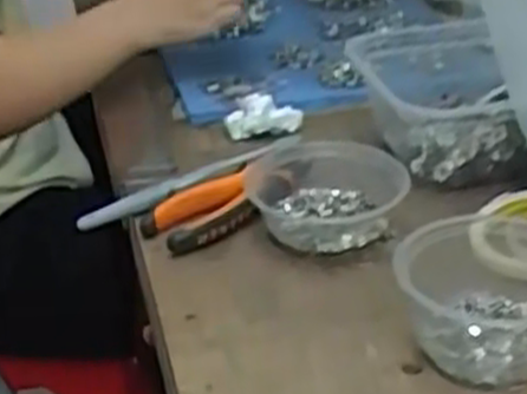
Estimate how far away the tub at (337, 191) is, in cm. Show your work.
Edge pixels: (244, 187), (410, 187)
Real size ≈ 12.3 cm
Size in the image = 410 − 244 = 166 px
Focal length ≈ 940 px
Distance from the camera = focal length × real size / size in the image = 940 × 12.3 / 166 = 69.7 cm
